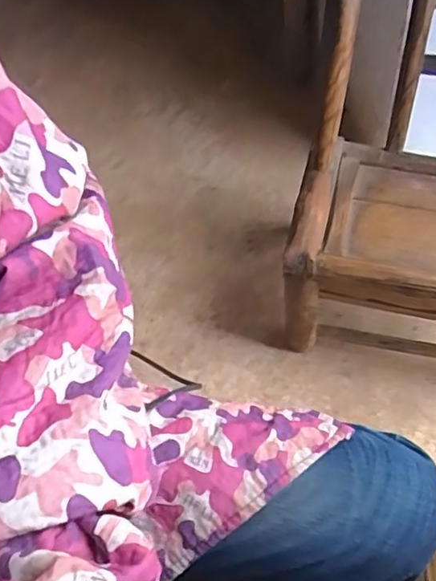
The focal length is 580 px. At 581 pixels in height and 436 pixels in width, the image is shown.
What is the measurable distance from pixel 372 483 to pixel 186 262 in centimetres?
73.7

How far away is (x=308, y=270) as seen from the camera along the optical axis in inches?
29.86

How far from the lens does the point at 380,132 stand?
1.19 m

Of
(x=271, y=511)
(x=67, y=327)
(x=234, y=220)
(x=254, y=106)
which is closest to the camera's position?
(x=67, y=327)

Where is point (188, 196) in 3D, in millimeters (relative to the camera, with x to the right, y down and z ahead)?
(-51, -175, 1154)

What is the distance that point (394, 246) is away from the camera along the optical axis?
774mm

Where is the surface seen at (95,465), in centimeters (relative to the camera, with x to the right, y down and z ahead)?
(-5.2, 7.6, 25.5)

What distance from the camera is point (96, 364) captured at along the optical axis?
293 millimetres

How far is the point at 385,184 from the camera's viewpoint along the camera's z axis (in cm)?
83.7

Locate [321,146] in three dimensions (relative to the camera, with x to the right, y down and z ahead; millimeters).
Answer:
(142, -192, 800)

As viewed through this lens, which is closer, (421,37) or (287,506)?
(287,506)

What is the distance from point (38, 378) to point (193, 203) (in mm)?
899

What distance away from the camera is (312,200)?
2.584 ft

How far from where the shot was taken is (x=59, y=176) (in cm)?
30.6

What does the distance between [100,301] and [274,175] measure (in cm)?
84.7

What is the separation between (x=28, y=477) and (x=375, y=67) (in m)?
1.00

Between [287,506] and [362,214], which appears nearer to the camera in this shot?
[287,506]

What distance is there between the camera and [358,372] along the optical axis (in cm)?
90.2

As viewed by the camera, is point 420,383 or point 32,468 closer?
point 32,468

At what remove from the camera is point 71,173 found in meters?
0.32

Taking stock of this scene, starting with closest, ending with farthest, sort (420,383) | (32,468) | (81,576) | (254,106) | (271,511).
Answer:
(81,576) → (32,468) → (271,511) → (420,383) → (254,106)

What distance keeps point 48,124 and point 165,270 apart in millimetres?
750

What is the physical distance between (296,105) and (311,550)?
43.35 inches
